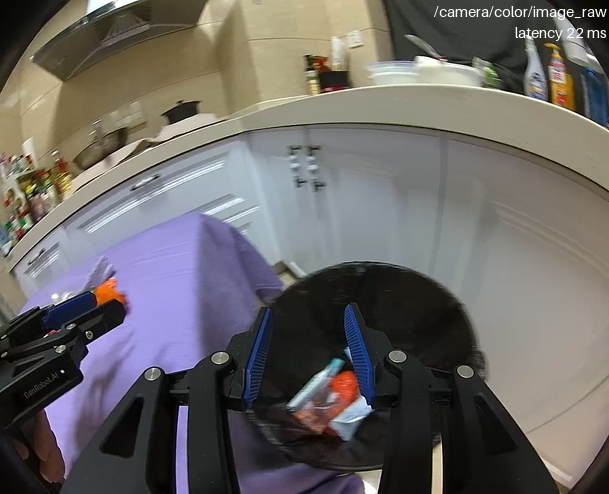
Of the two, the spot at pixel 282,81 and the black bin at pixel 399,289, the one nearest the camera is the black bin at pixel 399,289.
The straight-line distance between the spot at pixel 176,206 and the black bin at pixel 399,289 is 0.790 metres.
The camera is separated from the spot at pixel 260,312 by 0.111 metres.
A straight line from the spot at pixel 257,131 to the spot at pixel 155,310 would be 0.689 metres long.
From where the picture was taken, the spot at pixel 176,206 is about 0.754 metres away.
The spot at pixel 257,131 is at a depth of 0.706 metres.
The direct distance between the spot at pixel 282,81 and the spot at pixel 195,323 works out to 1.021 metres.
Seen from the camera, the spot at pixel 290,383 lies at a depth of 0.302 metres.
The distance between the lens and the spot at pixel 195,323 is 0.202 metres.
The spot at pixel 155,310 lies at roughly 0.217 metres from the camera.
